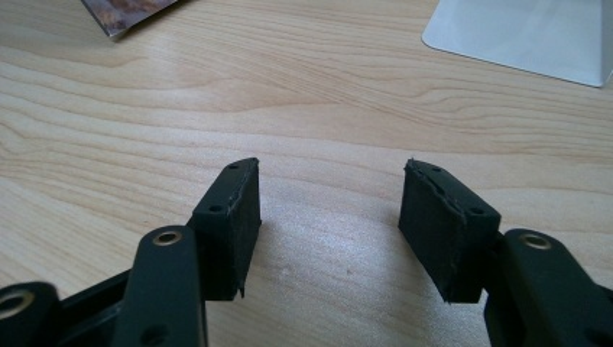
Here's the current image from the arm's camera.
camera depth of point (411, 126) ... 5 inches
point (81, 149) depth value ... 5 inches
closest between point (422, 26) and point (245, 263) ... point (245, 263)
depth reading for point (294, 311) ... 4 inches
distance camera to point (518, 227) ... 4 inches
point (313, 263) depth ... 4 inches
point (81, 149) to point (518, 227) dist ... 7 inches
